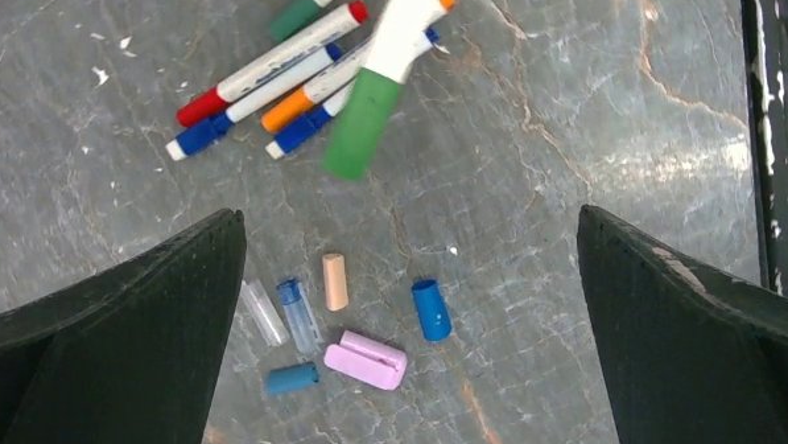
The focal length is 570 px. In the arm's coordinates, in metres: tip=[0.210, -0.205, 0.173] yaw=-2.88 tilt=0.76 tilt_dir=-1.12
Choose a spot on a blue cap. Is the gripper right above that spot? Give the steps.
Blue cap: pixel (425, 290)
Going straight down, the gripper lands at: (465, 141)
Error right in the picture: about -0.020 m
Error up in the picture: about -0.079 m
Picture right, in the arm's axes = (cos(yaw), sin(yaw)) = (cos(-2.88), sin(-2.88)) = (-0.966, -0.259)
Picture up, in the arm's axes = (-sin(yaw), cos(yaw)) = (0.259, -0.966)
Move = error right * picture right + error up * picture up = -0.020 * (-0.966, -0.259) + (-0.079) * (0.259, -0.966) = (-0.001, 0.081) m
New position = tip + move = (0.210, -0.205) + (-0.001, 0.081) = (0.209, -0.124) m
Length of the move = sqrt((-0.001)^2 + 0.081^2) = 0.081 m
Lined up (within 0.02 m)? 0.081 >= 0.02, so no
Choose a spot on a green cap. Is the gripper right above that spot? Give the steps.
Green cap: pixel (374, 95)
Going straight down, the gripper lands at: (465, 141)
Error right in the picture: about -0.011 m
Error up in the picture: about 0.032 m
Picture right, in the arm's axes = (cos(yaw), sin(yaw)) = (cos(-2.88), sin(-2.88)) = (-0.966, -0.259)
Picture up, in the arm's axes = (-sin(yaw), cos(yaw)) = (0.259, -0.966)
Move = error right * picture right + error up * picture up = -0.011 * (-0.966, -0.259) + 0.032 * (0.259, -0.966) = (0.019, -0.028) m
New position = tip + move = (0.210, -0.205) + (0.019, -0.028) = (0.229, -0.233) m
Length of the move = sqrt(0.019^2 + (-0.028)^2) = 0.034 m
Lined up (within 0.02 m)? 0.034 >= 0.02, so no
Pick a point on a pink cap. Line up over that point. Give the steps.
Pink cap: pixel (367, 360)
Going straight down, the gripper lands at: (465, 141)
Error right in the picture: about -0.052 m
Error up in the picture: about -0.122 m
Picture right, in the arm's axes = (cos(yaw), sin(yaw)) = (cos(-2.88), sin(-2.88)) = (-0.966, -0.259)
Picture up, in the arm's axes = (-sin(yaw), cos(yaw)) = (0.259, -0.966)
Move = error right * picture right + error up * picture up = -0.052 * (-0.966, -0.259) + (-0.122) * (0.259, -0.966) = (0.019, 0.131) m
New position = tip + move = (0.210, -0.205) + (0.019, 0.131) = (0.229, -0.074) m
Length of the move = sqrt(0.019^2 + 0.131^2) = 0.132 m
Lined up before moving (within 0.02 m)? 0.132 >= 0.02, so no
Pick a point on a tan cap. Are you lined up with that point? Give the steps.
Tan cap: pixel (331, 260)
Going straight down, the gripper lands at: (465, 141)
Error right in the picture: about -0.074 m
Error up in the picture: about -0.067 m
Picture right, in the arm's axes = (cos(yaw), sin(yaw)) = (cos(-2.88), sin(-2.88)) = (-0.966, -0.259)
Picture up, in the arm's axes = (-sin(yaw), cos(yaw)) = (0.259, -0.966)
Move = error right * picture right + error up * picture up = -0.074 * (-0.966, -0.259) + (-0.067) * (0.259, -0.966) = (0.054, 0.084) m
New position = tip + move = (0.210, -0.205) + (0.054, 0.084) = (0.264, -0.121) m
Length of the move = sqrt(0.054^2 + 0.084^2) = 0.100 m
Lined up (within 0.02 m)? 0.100 >= 0.02, so no
